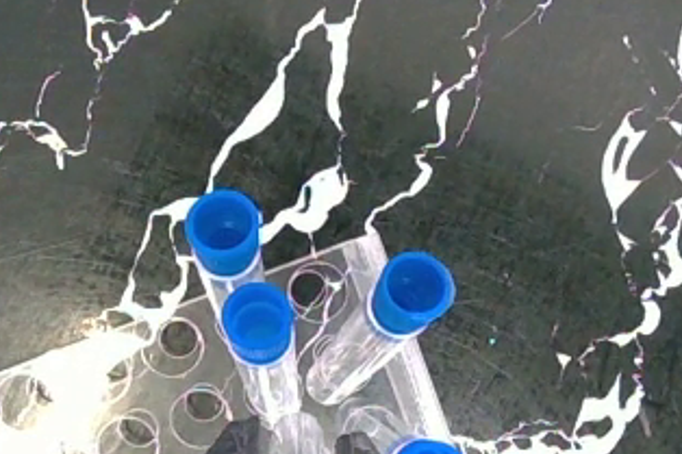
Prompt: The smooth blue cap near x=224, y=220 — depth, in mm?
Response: Estimated at 154 millimeters.

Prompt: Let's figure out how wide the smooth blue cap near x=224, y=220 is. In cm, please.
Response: Probably around 1.3 centimeters.

